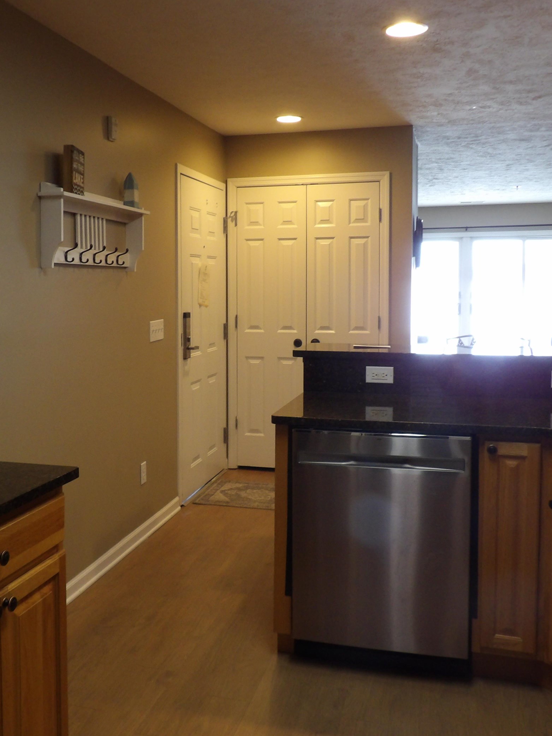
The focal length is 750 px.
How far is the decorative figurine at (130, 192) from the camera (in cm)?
371.9
